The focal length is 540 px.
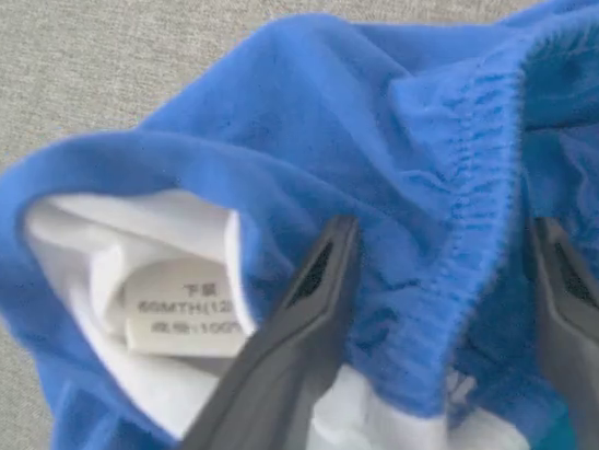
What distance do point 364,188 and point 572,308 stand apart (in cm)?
5.2

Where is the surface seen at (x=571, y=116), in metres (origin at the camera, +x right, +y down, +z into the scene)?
(0.063, -0.026, 0.115)

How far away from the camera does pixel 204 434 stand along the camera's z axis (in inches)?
2.81

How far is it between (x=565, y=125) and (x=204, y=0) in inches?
4.62

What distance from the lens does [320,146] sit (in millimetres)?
119

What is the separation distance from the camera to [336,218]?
108 millimetres

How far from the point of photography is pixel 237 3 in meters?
0.169

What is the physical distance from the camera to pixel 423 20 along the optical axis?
0.137 meters

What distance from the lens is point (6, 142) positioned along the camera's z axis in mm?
214

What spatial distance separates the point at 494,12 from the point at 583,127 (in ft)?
0.124

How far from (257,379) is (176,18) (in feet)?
0.450

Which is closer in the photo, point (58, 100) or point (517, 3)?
point (517, 3)

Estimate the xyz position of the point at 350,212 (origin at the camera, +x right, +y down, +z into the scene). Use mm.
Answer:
(11, -3, 115)

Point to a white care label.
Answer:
(177, 308)

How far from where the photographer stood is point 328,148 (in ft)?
0.390

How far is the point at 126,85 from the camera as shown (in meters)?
0.187
